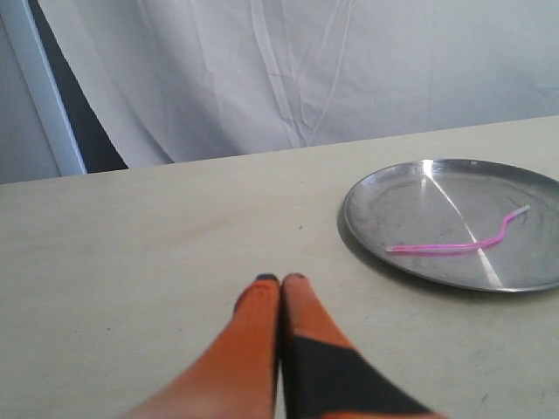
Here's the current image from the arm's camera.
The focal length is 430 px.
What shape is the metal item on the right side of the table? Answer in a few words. Round and shallow
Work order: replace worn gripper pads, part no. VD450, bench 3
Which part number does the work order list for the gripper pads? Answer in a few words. VD450
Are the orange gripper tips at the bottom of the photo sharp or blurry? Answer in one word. Blurry
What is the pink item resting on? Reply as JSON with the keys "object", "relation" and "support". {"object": "pink straw", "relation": "on", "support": "metal plate"}
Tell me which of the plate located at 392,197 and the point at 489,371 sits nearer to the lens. The point at 489,371 sits closer.
